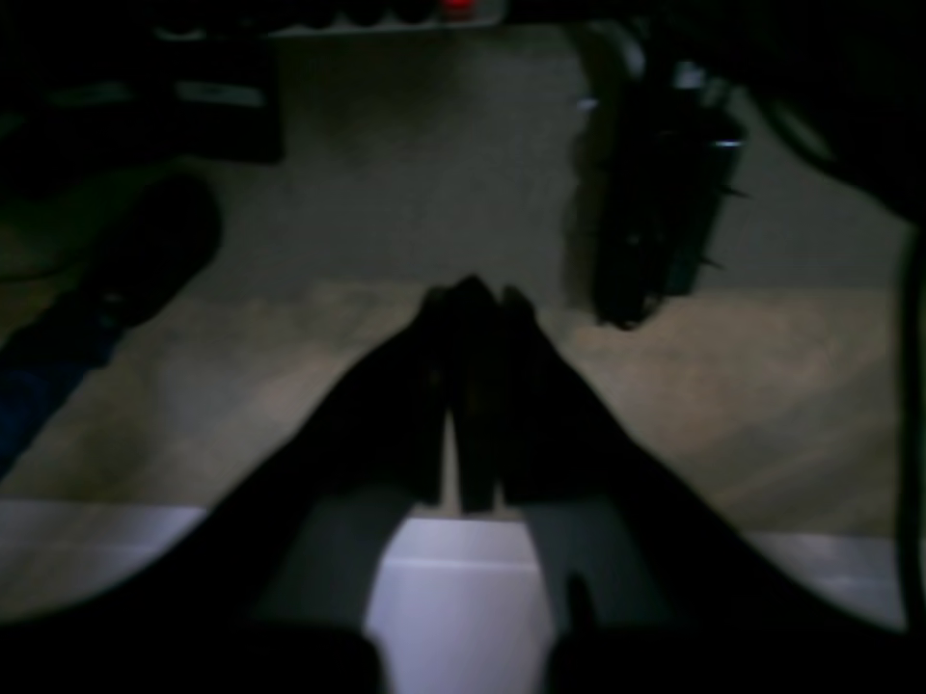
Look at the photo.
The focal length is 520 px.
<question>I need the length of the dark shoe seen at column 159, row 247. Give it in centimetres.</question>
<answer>approx. 19.1 cm</answer>
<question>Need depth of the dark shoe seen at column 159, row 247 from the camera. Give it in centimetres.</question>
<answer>approx. 62.3 cm</answer>
